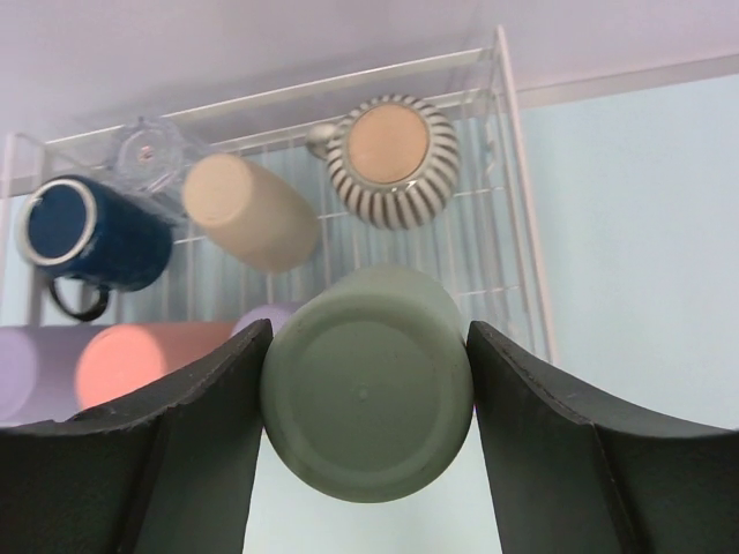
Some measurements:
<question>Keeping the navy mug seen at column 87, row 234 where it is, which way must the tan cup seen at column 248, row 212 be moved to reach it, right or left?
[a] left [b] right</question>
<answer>a</answer>
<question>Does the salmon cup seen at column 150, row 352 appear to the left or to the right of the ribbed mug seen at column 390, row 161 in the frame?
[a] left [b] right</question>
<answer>a</answer>
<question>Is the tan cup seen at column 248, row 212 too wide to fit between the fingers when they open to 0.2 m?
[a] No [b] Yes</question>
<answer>a</answer>
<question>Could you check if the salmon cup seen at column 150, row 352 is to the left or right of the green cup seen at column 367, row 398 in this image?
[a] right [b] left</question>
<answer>b</answer>
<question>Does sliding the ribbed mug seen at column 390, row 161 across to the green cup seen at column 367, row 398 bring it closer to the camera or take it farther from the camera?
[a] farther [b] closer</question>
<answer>b</answer>
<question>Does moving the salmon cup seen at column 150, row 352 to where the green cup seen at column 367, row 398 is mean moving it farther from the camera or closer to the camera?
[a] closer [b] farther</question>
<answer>a</answer>
